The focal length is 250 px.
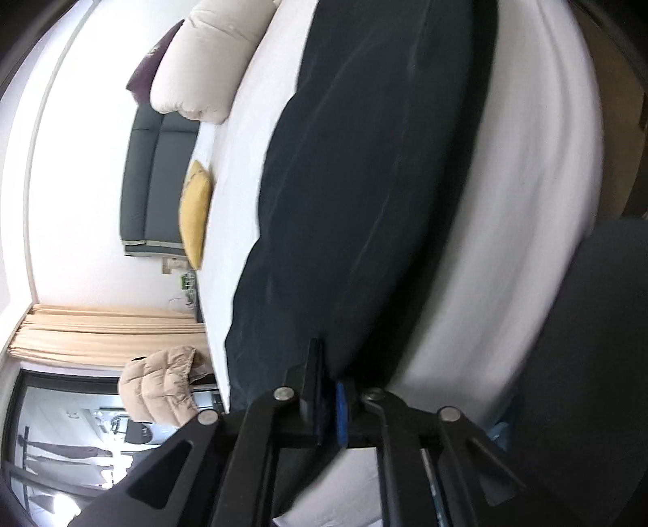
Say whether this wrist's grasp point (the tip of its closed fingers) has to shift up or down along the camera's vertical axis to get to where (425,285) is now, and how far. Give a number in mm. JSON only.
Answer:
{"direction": "up", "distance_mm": 34}

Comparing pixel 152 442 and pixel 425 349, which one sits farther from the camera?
pixel 152 442

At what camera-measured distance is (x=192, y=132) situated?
1.430 metres

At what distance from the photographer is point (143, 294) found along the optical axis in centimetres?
179.4

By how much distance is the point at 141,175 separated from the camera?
1.378 meters

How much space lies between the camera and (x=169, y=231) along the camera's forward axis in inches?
65.38

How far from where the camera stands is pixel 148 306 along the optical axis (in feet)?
6.048

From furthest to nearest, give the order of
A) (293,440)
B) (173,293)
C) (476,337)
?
1. (173,293)
2. (476,337)
3. (293,440)

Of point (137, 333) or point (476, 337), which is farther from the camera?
point (137, 333)

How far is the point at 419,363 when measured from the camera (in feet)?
0.391

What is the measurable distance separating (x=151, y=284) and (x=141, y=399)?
3.743 ft

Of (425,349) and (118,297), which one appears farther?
(118,297)

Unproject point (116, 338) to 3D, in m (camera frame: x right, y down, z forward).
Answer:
(-1.581, 0.434, 1.346)

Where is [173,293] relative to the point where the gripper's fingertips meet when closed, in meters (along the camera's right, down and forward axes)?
(-1.362, 0.073, 1.810)

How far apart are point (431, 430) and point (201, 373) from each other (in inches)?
64.99

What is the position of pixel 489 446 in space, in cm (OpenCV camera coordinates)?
(4.6, 4.6, 4.7)

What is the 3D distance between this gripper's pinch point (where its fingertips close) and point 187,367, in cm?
150.9

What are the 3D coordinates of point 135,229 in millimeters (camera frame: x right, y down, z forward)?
(-1502, -407, 1516)

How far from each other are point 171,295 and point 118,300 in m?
0.546

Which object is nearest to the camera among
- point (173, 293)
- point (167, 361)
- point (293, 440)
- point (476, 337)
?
point (293, 440)

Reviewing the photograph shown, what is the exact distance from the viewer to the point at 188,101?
66.9 centimetres

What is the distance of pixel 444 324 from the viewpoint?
109 millimetres

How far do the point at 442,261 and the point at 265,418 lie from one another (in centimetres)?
10.1

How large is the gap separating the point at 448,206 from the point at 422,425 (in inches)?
3.73

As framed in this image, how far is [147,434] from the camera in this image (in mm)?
1497

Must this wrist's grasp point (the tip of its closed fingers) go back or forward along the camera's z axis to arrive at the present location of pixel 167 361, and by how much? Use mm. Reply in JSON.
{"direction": "forward", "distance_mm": 1114}

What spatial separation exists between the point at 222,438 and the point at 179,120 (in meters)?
2.069
